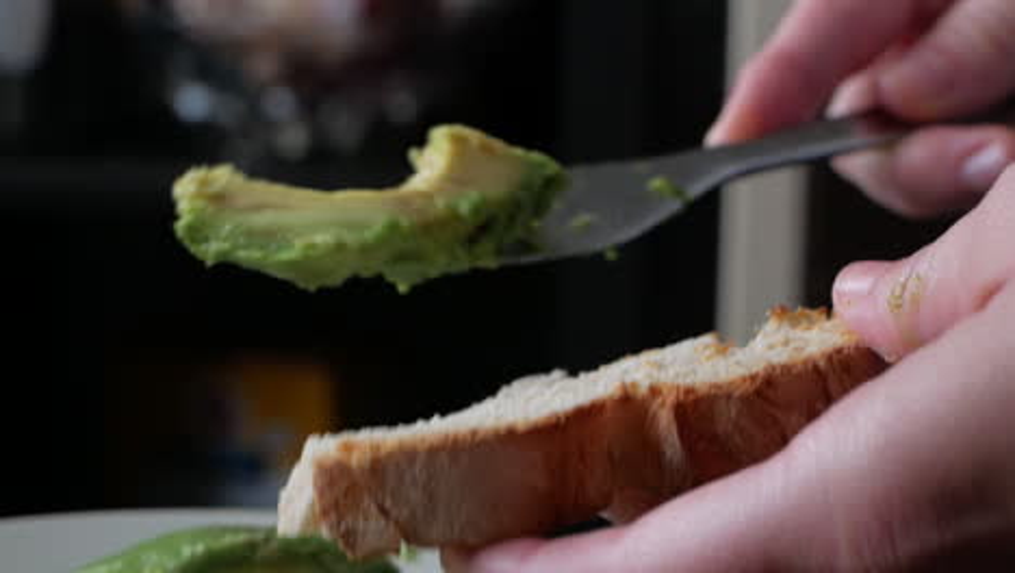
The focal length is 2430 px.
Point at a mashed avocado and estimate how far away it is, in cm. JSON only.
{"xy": [374, 222], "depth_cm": 43.0}
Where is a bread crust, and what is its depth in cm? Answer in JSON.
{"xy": [567, 459], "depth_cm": 39.0}
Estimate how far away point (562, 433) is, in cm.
39.0
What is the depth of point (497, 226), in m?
0.450
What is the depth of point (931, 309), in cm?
35.4
